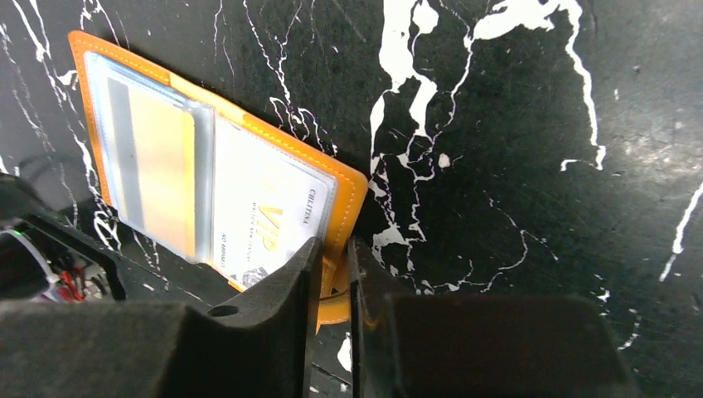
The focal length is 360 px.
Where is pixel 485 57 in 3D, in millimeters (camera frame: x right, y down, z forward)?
(37, -40, 99)

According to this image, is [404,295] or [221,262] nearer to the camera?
[404,295]

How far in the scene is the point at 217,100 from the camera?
148 millimetres

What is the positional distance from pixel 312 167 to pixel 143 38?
0.322ft

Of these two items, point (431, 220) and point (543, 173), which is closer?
point (543, 173)

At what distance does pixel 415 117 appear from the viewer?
116 mm

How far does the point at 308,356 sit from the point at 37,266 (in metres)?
0.327

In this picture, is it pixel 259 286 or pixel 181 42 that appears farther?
pixel 181 42

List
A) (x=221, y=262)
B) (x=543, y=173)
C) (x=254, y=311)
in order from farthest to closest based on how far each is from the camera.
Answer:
1. (x=221, y=262)
2. (x=543, y=173)
3. (x=254, y=311)

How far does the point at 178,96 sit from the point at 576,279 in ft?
0.548

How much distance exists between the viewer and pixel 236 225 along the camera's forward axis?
17.2 cm

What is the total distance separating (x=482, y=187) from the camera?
116 mm

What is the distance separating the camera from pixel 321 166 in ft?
0.445

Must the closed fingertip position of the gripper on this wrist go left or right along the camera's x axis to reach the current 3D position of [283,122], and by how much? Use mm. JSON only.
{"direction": "left", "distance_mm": 19}

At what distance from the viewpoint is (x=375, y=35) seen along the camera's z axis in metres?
0.110

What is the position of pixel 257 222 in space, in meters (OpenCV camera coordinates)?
(-0.043, 0.009, 0.164)

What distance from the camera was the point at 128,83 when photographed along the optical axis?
16.3 cm

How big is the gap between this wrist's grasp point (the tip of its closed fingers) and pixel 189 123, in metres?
0.082

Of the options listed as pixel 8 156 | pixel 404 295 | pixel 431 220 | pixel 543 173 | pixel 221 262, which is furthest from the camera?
pixel 8 156

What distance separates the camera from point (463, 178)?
11.8cm

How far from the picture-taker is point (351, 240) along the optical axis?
13.7 cm

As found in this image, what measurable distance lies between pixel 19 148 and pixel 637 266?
1.224 ft

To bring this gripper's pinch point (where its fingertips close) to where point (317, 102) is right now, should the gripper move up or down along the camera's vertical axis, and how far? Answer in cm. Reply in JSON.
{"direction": "up", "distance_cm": 5.4}

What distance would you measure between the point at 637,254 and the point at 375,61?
0.318ft

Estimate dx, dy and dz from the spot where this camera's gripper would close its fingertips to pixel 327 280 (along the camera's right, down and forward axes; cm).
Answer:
(-0.3, 1.6, 0.7)

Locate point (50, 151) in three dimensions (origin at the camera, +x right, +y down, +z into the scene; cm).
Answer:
(-20.8, -3.5, 24.4)

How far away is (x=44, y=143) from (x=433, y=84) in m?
0.271
